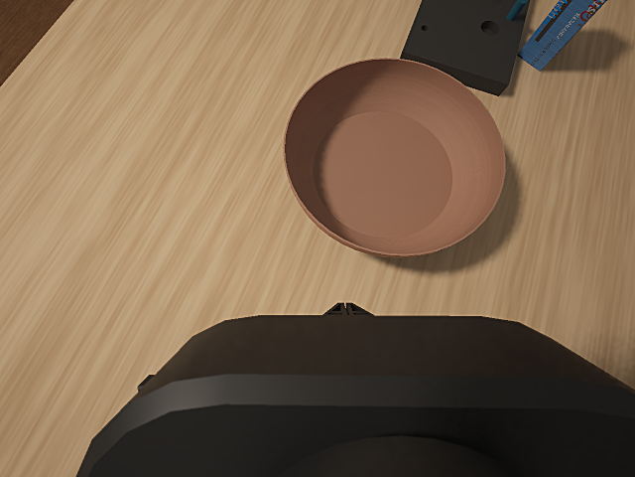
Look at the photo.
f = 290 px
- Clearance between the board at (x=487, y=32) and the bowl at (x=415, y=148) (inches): 1.7
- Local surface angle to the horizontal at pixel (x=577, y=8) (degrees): 90
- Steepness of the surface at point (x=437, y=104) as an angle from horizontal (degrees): 53
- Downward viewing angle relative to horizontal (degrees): 75
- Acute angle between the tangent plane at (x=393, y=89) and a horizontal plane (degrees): 51
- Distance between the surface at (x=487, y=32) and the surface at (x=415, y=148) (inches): 6.0
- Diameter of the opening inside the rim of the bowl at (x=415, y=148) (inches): 6.0
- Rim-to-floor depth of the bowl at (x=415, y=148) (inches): 1.3
